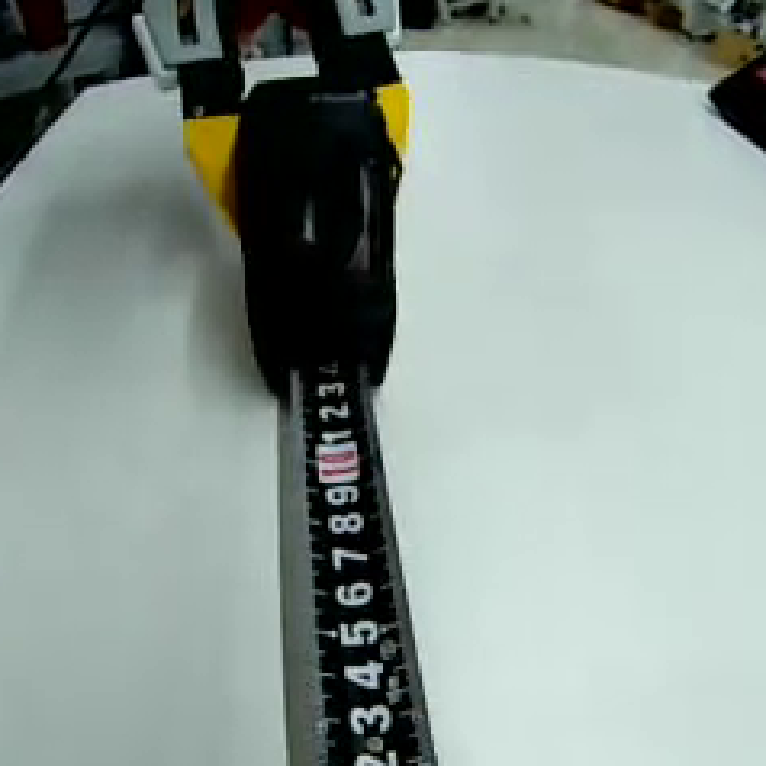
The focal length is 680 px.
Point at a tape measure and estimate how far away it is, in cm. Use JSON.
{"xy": [371, 735], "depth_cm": 12.7}
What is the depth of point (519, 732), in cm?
13.9
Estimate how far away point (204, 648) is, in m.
0.152
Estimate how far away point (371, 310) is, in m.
0.203
